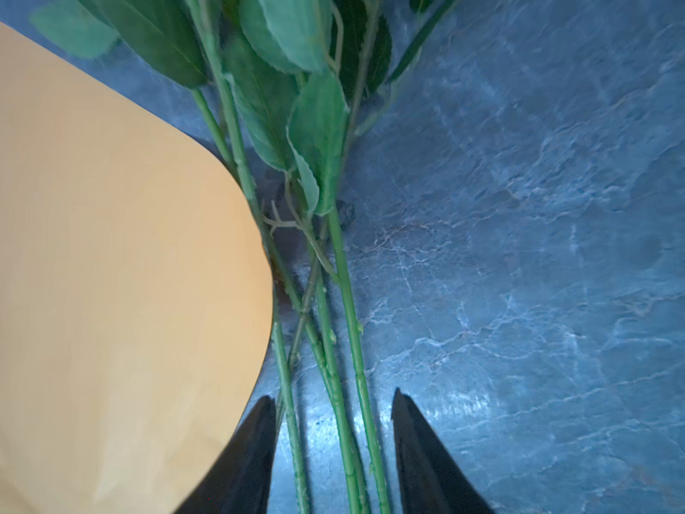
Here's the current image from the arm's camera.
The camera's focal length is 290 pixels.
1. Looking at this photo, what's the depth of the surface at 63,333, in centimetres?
~18.3 cm
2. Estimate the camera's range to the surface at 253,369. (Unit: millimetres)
~162 mm
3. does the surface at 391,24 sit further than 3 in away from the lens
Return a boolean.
True
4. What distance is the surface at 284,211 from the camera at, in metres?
~0.147 m
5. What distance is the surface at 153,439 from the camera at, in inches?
~7.1 in
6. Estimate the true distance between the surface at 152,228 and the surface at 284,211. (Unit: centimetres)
~8.1 cm
